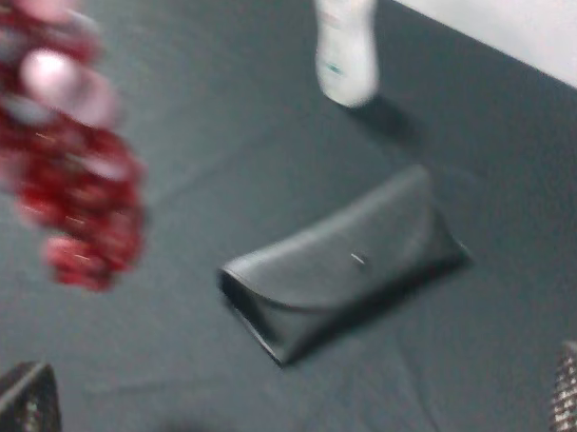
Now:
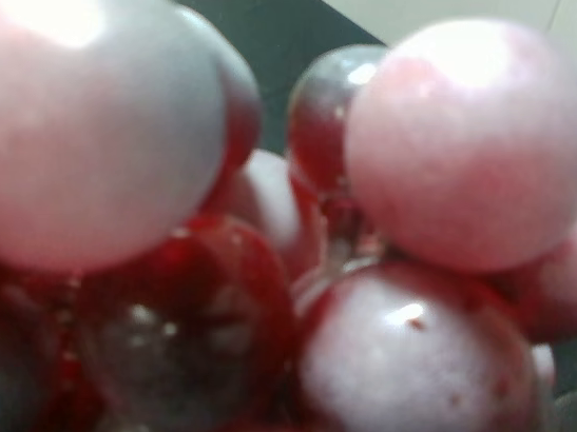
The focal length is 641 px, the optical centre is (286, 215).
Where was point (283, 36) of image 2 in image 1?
out of view
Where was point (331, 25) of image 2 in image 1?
out of view
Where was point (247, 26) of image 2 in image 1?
out of view
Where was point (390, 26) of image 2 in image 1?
out of view
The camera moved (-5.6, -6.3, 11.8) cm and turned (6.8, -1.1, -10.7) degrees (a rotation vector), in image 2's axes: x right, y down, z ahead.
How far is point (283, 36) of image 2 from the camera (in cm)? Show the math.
In image 1: out of view, so can't triangulate
Depth by eye ≈ 70.5 cm
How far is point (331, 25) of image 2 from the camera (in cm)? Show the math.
In image 1: out of view, so can't triangulate
Depth by eye ≈ 72.9 cm
